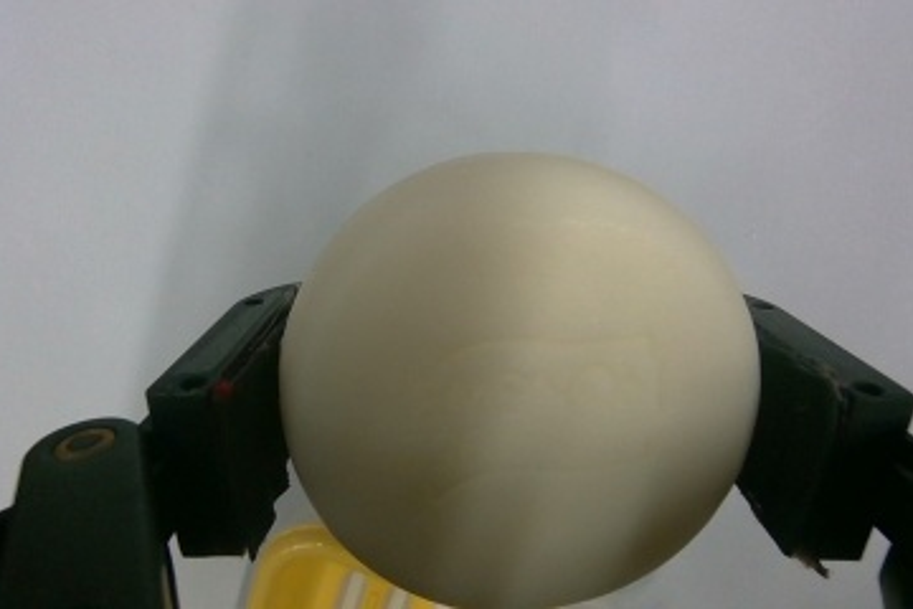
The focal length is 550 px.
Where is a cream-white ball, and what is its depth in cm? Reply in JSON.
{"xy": [521, 356], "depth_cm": 6.9}
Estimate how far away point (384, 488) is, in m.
0.07
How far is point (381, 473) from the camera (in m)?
0.07
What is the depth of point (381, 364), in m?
0.07
